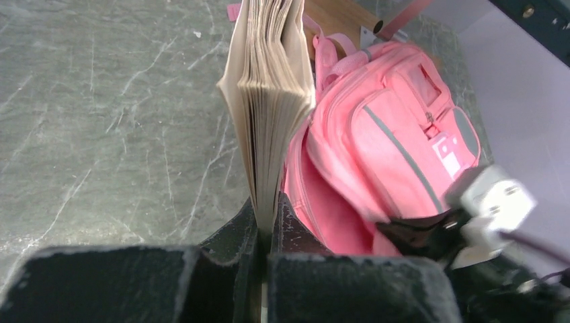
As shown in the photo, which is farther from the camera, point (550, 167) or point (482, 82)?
point (482, 82)

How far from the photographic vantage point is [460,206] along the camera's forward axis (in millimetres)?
205

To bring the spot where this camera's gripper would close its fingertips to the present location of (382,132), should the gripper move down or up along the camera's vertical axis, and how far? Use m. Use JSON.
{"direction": "up", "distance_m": 0.058}

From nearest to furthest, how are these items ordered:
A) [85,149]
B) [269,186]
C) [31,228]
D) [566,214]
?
[269,186], [31,228], [85,149], [566,214]

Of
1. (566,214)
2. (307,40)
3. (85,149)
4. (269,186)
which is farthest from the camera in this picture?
(566,214)

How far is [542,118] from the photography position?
697 millimetres

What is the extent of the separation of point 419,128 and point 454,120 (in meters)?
0.140

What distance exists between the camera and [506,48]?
2.547 feet

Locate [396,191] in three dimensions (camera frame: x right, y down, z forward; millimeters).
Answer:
(146, 36, 374)

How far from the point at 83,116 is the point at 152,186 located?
119 mm

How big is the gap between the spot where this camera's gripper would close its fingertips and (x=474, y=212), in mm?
150

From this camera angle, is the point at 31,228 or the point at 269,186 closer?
the point at 269,186

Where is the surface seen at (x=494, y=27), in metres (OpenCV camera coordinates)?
(0.593, -0.383, 0.808)

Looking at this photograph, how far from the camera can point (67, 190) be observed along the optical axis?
32.2cm

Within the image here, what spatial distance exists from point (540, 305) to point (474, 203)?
98 millimetres

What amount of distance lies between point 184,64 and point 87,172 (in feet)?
0.667

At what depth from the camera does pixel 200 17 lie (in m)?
0.471

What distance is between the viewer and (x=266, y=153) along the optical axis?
0.094 meters

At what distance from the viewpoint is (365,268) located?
0.108 ft

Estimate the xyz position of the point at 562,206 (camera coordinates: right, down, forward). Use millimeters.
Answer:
(634, 99, 655)

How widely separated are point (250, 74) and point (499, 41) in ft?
3.213

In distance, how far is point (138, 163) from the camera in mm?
365

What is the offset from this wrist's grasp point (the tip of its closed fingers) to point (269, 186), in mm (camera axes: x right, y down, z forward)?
(1, -10, -52)

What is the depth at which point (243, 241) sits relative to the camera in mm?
83

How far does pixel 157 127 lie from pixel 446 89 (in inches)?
19.96

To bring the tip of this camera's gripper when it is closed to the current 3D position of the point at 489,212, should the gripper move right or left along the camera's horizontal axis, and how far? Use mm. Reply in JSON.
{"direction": "right", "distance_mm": 149}

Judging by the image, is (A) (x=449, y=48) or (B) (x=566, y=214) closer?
(B) (x=566, y=214)
